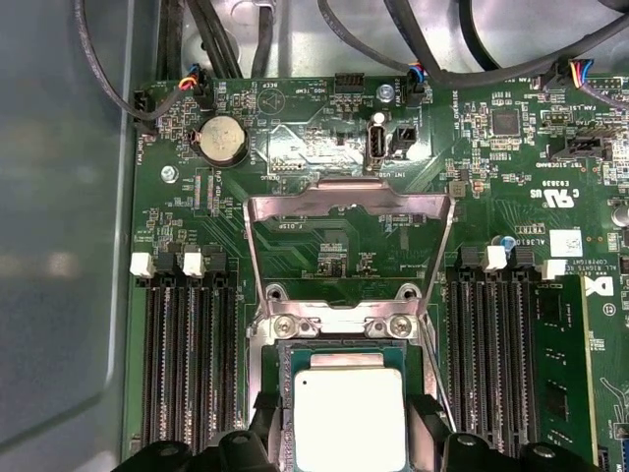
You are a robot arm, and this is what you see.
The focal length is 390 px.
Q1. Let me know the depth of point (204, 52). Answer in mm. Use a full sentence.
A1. Measured from the camera, point (204, 52) is 191 mm away.

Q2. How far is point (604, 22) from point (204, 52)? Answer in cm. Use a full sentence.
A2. Between point (604, 22) and point (204, 52), the distance is 19 cm.

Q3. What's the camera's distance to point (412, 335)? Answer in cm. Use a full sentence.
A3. Along the camera's viewing axis, point (412, 335) is 15 cm out.

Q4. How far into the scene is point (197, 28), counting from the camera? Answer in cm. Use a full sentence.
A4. From the lens, point (197, 28) is about 19 cm away.

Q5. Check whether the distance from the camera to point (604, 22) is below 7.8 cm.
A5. No

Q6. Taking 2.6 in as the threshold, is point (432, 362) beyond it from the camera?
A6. Yes

